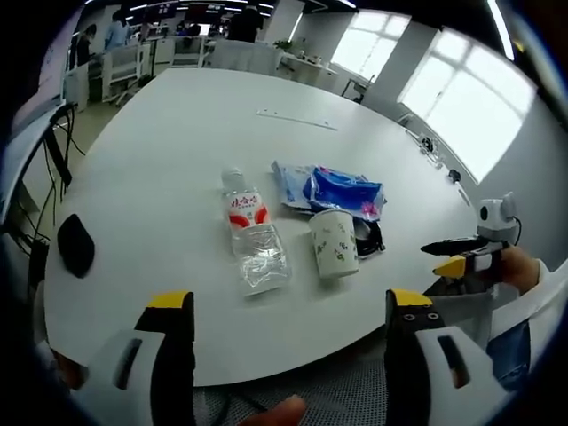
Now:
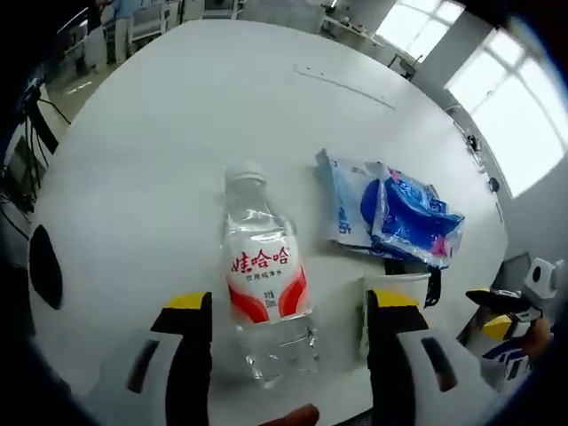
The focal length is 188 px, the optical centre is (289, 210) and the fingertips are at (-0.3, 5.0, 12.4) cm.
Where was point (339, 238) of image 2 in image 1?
[287, 202]
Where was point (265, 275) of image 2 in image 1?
[246, 206]
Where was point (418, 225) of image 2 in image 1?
[345, 195]
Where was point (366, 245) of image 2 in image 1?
[307, 207]
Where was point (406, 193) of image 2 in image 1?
[333, 178]
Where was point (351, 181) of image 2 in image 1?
[296, 177]
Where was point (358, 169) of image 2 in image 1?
[300, 170]
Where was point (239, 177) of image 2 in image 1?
[228, 174]
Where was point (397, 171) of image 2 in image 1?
[330, 169]
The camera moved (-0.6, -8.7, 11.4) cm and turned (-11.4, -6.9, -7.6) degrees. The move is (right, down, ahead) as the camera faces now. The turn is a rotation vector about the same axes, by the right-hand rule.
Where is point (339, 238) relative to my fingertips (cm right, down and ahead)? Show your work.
In image 1: (287, 202)
Lens distortion: small
Corrected for the turn = (287, 202) rotated by (11.4, 6.9, 7.6) degrees = (314, 165)
Shift in y = 165 - 238 = -73 px
Pixels from centre = 165 - 210 = -45 px
Depth = (focal length * move down - pixels from centre * move ahead) / shift = (188 * (-8.7) - (-45) * 11.4) / (-73) = (-1635.6 - (-513)) / (-73) = -1122.6 / (-73) = 15.4 cm
Right of the camera = (x - centre x) * depth / focal length = (339 - 289) * 15.4 / 188 = 4.1 cm
Down from the camera = (y - centre y) * depth / focal length = (238 - 210) * 15.4 / 188 = 2.3 cm
From the fingertips = (right, down, depth) - fingertips = (4.1, 2.3, 15.4) - (-0.3, 5.0, 12.4) = (4.4, -2.7, 3.0) cm
Between the fingers? no
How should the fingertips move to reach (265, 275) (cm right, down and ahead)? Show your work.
In image 1: (246, 206)
Lens distortion: small
Corrected for the turn = (246, 206) rotated by (11.4, 6.9, 7.6) degrees = (272, 164)
Shift in y = 164 - 275 = -111 px
Pixels from centre = 164 - 210 = -46 px
Depth = (focal length * move down - pixels from centre * move ahead) / shift = (188 * (-8.7) - (-46) * 11.4) / (-111) = (-1635.6 - (-524.4)) / (-111) = -1111.2 / (-111) = 10.0 cm
Right of the camera: about -1.4 cm
Down from the camera: about 3.7 cm
From the fingertips = (right, down, depth) - fingertips = (-1.4, 3.7, 10.0) - (-0.3, 5.0, 12.4) = (-1.1, -1.3, -2.4) cm
Between the fingers? maybe
